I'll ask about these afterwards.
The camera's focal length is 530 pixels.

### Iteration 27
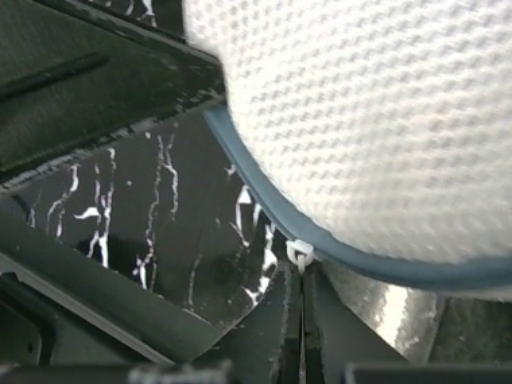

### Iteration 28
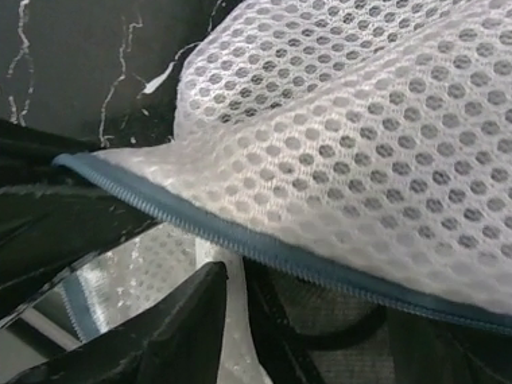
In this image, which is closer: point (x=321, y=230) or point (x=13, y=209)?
point (x=321, y=230)

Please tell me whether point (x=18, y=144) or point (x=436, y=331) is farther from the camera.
point (x=18, y=144)

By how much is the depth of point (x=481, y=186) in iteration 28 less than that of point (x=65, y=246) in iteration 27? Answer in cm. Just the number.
24.8

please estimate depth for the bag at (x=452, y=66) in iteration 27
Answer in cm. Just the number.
9.9

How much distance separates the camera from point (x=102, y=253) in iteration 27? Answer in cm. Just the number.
31.6

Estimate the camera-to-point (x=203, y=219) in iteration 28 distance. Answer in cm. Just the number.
10.5

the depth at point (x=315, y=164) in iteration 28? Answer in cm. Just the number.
9.8

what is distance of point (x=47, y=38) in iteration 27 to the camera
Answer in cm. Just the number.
14.3

